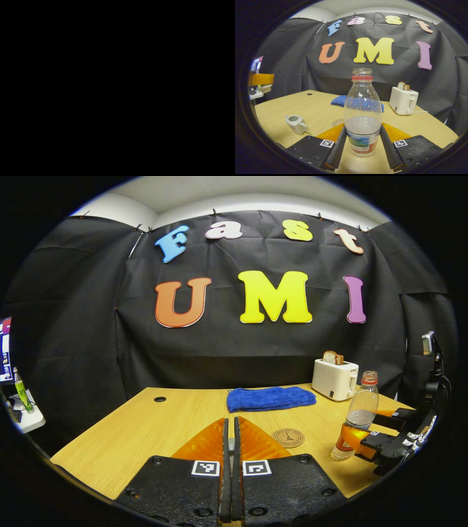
pixel column 306, row 112 z-depth: 14.2 in
pixel column 374, row 34 observed depth: 23.5 in
depth of pixel column 370, row 81: 4.2 in
pixel column 298, row 84 depth (from camera): 36.4 in
pixel column 355, row 64 distance from lens: 27.2 in
pixel column 394, row 125 range from camera: 11.1 in
d(pixel column 370, row 81, pixel column 298, row 84): 44.6 in
